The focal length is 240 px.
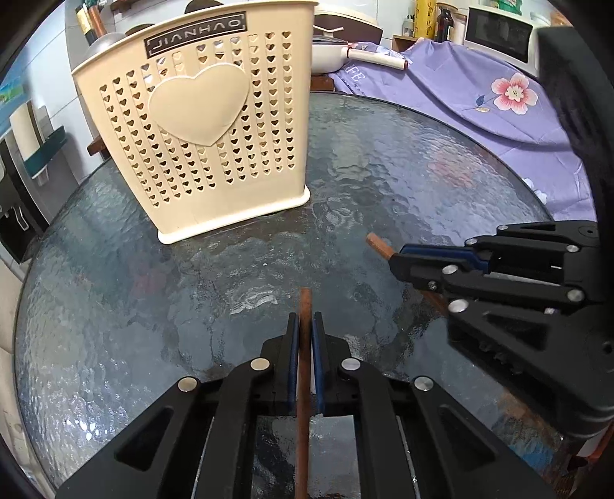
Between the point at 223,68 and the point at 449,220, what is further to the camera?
the point at 449,220

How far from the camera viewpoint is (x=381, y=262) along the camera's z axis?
15.6 cm

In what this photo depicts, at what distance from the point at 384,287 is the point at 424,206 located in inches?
3.93

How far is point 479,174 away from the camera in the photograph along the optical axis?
0.239m

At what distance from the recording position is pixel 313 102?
37.5 centimetres

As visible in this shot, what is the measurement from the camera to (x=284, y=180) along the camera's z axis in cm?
16.8

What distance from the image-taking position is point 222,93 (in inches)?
3.89

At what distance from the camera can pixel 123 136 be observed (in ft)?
0.300

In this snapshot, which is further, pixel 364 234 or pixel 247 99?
pixel 364 234

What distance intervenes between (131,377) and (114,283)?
85mm

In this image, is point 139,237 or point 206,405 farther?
point 139,237

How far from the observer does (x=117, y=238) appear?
179 mm

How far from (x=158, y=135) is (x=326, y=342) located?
0.143 meters

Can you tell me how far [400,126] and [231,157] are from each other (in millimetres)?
300

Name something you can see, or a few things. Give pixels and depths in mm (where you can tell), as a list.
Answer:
- purple floral cloth (479,88)
- round glass table (403,161)
- cream utensil holder (200,127): 110 mm
- brown wooden chopstick (304,301)
- microwave (499,30)

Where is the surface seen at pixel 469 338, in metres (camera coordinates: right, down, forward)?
(0.054, 0.026, 0.061)

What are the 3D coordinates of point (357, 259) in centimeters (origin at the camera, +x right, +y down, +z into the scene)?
(3.5, 0.1, 15.8)

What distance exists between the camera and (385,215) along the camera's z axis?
0.607 ft
